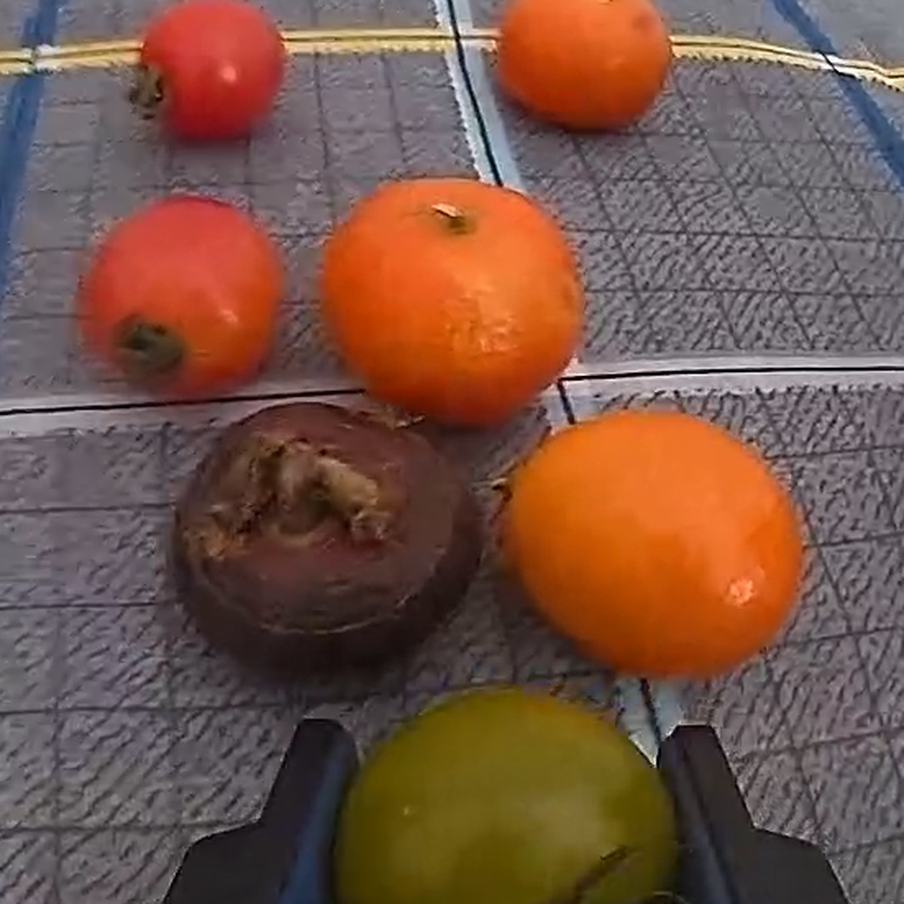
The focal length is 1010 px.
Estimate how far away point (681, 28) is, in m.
0.25
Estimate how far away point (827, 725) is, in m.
0.14
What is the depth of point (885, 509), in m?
0.17
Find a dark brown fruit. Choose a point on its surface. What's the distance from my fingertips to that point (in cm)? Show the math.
Where the fingertips would meet: pixel (499, 748), depth ≈ 13.1 cm
Dark brown fruit: pixel (327, 535), depth ≈ 12.4 cm
Ahead = object depth - fingertip depth = 12.4 - 13.1 = -0.7 cm
Right of the fingertips ≈ -2.1 cm
Down from the fingertips ≈ -2.9 cm
Distance = sqrt(ahead^2 + right^2 + down^2) = sqrt((-0.7)^2 + (-2.1)^2 + (-2.9)^2) = 3.6 cm
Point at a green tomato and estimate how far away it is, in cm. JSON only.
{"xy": [499, 847], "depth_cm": 9.6}
